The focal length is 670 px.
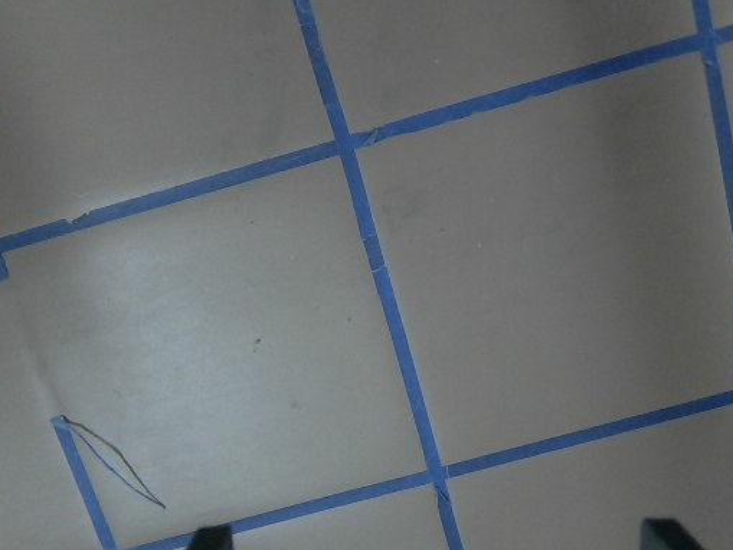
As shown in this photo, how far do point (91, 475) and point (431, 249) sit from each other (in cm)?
29.1

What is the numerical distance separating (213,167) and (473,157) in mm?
169

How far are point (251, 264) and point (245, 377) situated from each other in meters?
0.080

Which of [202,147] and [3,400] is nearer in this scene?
[202,147]

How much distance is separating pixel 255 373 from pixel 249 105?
0.179m

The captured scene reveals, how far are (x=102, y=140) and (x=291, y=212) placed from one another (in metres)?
0.129

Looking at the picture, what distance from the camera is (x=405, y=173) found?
17.30 inches

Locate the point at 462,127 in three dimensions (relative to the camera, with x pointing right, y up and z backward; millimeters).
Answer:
(62, 95, -434)

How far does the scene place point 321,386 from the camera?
466mm

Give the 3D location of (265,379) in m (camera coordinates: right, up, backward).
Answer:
(-0.070, -0.073, -0.466)

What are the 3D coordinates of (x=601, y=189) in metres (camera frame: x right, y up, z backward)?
(0.154, 0.056, -0.438)

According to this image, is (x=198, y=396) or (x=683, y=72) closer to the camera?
(x=683, y=72)

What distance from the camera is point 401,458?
0.474 m

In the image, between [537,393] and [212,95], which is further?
[537,393]

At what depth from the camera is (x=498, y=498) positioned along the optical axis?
47.7 centimetres

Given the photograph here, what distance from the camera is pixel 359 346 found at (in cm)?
46.0

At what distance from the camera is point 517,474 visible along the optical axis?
1.554 ft

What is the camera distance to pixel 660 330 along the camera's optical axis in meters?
0.454

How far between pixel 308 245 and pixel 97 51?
18.0 cm

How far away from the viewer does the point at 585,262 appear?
17.59 inches

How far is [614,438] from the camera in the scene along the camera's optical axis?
46.8cm
